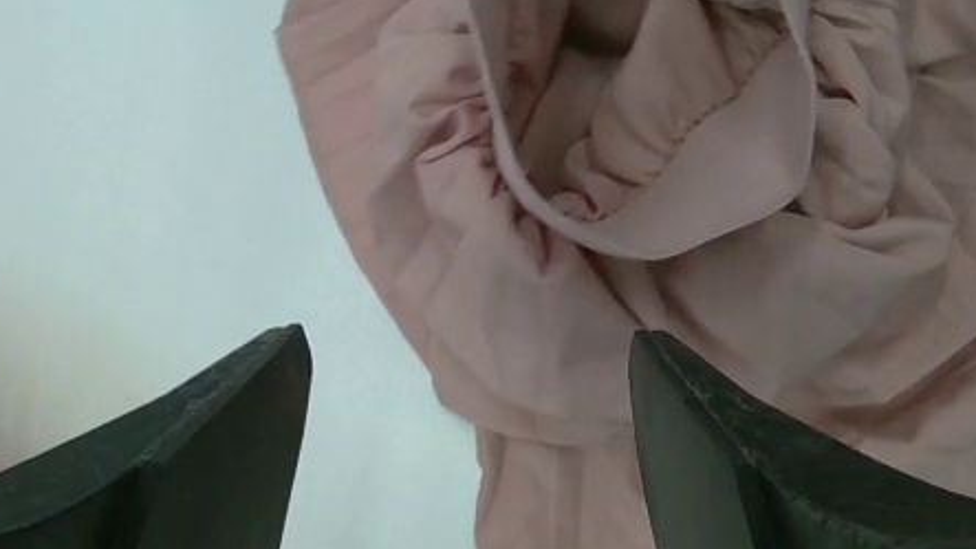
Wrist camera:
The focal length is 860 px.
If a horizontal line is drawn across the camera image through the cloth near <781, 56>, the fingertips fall below it.
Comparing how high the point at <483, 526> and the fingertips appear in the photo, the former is lower.
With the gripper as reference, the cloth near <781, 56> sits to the right.
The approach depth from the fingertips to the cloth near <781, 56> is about 0.087 meters.
